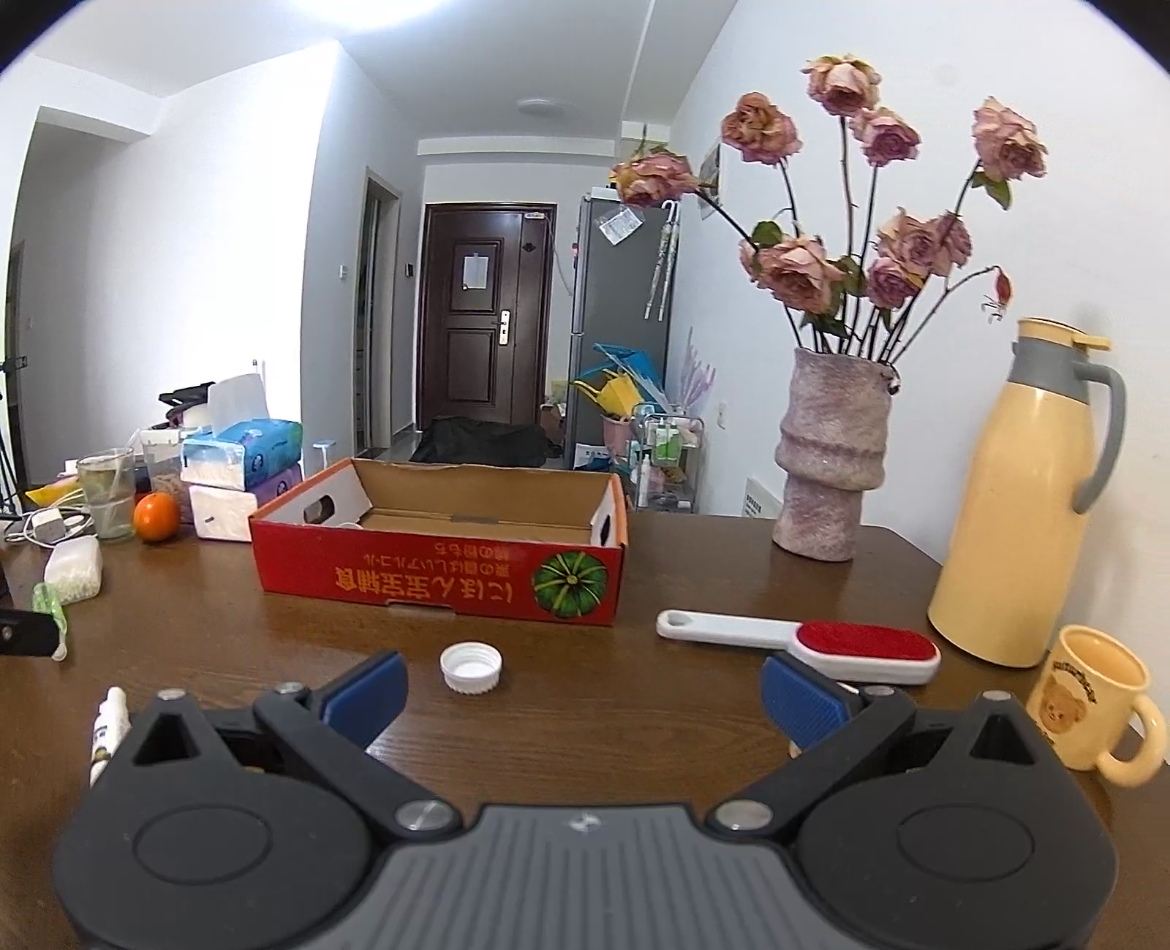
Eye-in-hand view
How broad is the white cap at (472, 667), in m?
0.041 m
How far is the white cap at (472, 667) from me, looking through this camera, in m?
0.344 m
